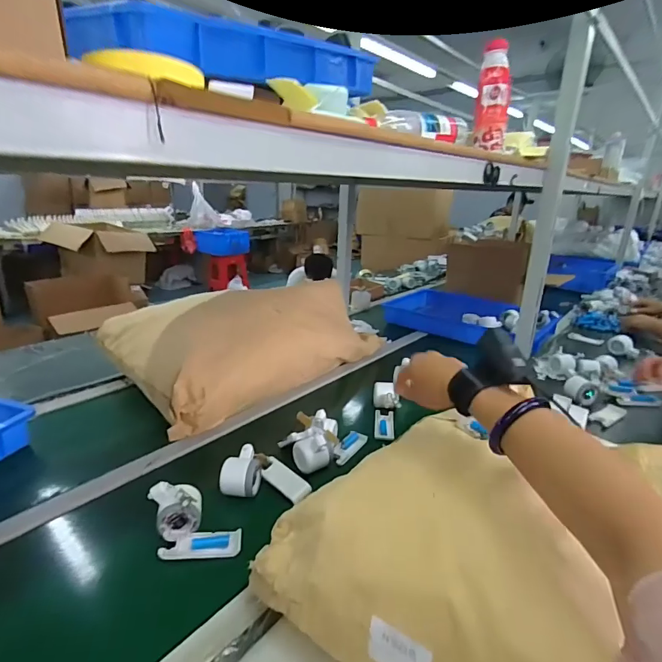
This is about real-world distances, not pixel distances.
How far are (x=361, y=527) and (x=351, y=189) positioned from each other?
1206mm

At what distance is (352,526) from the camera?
437 millimetres

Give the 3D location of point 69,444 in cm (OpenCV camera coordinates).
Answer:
(-57.9, 25.1, 90.4)

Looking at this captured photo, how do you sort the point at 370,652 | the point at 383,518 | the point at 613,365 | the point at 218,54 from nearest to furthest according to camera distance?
1. the point at 370,652
2. the point at 383,518
3. the point at 218,54
4. the point at 613,365

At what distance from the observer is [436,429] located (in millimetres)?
568

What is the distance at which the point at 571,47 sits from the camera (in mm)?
964

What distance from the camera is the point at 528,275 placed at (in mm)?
1118

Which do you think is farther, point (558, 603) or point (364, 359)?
point (364, 359)

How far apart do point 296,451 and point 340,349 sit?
0.427m

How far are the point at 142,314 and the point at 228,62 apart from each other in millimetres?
577

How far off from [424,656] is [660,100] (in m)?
2.828

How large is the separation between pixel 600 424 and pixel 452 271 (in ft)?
3.620

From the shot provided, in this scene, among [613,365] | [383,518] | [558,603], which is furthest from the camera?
[613,365]

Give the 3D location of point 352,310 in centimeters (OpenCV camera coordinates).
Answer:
(8.7, -8.5, 167.4)

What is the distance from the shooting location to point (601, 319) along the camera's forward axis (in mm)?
1543

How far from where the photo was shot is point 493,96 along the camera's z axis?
77.5cm

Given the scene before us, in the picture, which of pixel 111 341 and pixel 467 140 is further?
pixel 111 341

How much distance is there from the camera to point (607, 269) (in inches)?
82.25

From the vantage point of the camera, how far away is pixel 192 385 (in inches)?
31.10

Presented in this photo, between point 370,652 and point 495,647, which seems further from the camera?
point 370,652

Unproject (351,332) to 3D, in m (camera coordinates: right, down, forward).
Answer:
(0.059, 0.004, 1.172)

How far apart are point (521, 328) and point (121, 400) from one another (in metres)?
1.064

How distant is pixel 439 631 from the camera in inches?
13.77
